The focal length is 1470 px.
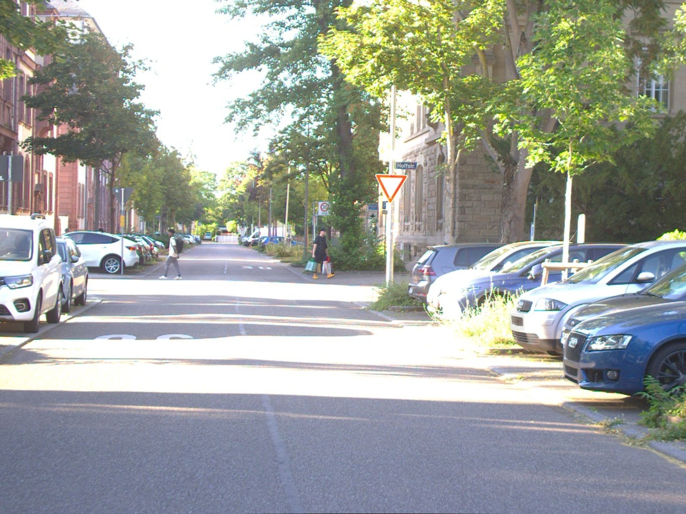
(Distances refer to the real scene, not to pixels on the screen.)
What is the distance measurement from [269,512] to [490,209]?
179ft

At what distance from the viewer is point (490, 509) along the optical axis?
8.52 meters

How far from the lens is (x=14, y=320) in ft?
72.4

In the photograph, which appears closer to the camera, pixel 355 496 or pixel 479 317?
pixel 355 496

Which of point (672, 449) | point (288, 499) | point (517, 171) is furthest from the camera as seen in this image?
point (517, 171)

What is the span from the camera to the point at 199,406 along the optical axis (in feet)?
43.7

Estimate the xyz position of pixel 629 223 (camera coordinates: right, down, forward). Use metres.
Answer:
(10.60, -1.24, 54.19)

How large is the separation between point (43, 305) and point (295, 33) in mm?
41580

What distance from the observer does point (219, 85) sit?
62.4 meters

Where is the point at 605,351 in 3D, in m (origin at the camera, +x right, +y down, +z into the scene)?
(2.41, 0.86, 13.49)

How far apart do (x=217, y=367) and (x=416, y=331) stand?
8527mm

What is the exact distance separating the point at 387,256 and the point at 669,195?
11788 millimetres

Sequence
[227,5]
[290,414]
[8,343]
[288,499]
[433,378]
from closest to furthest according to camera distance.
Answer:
[288,499]
[290,414]
[433,378]
[8,343]
[227,5]

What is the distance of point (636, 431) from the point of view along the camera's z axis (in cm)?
1221

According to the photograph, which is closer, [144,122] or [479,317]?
[479,317]

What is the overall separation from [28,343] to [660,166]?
36577 mm

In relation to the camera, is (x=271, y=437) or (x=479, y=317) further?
(x=479, y=317)

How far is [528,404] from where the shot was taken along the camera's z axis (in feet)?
46.9

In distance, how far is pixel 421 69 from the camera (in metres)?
32.1

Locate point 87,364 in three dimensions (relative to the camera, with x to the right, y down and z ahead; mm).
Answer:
(-3059, 1274, 17608)

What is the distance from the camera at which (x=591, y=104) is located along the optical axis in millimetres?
21254

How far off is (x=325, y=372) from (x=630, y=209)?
3844 cm

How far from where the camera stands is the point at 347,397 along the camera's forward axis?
14.4 meters
